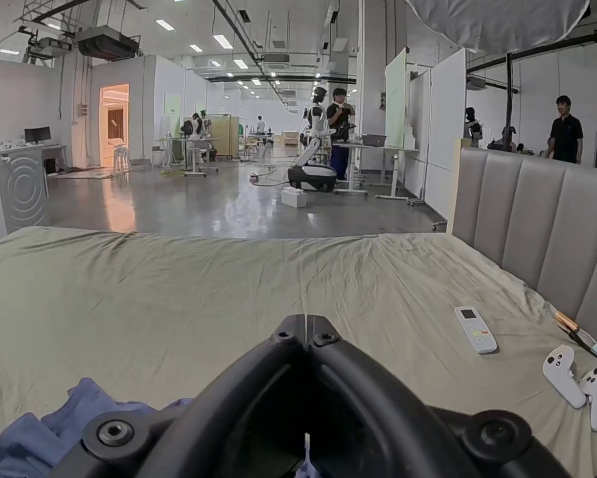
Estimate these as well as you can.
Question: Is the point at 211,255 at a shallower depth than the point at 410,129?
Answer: Yes

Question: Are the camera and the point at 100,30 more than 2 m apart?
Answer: Yes

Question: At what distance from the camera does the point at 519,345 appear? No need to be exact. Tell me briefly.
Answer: 0.4 m from the camera.

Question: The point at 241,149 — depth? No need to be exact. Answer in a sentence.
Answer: The point at 241,149 sits about 6.7 m away.

